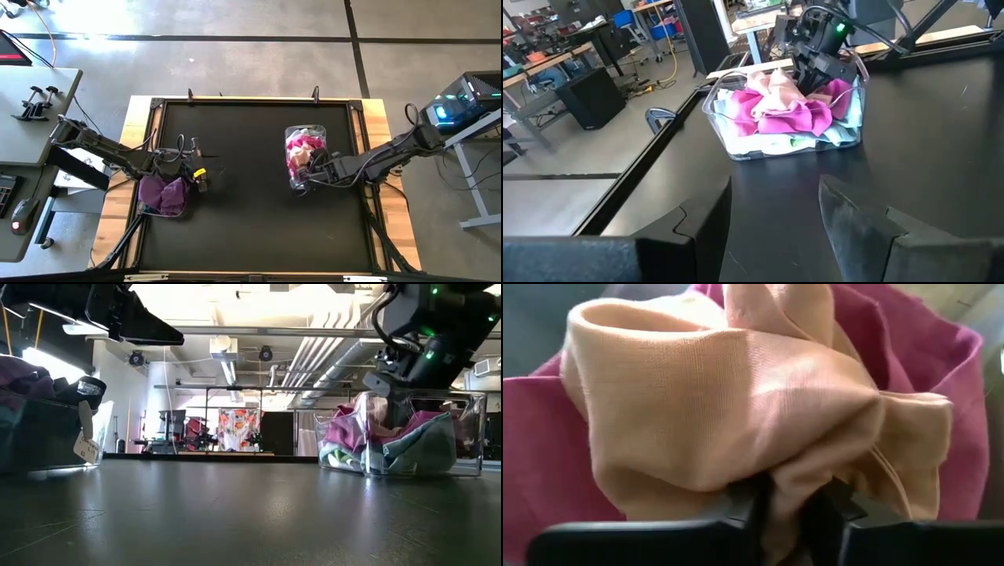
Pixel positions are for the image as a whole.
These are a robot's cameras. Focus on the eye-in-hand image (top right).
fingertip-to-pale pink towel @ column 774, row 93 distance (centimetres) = 28.1
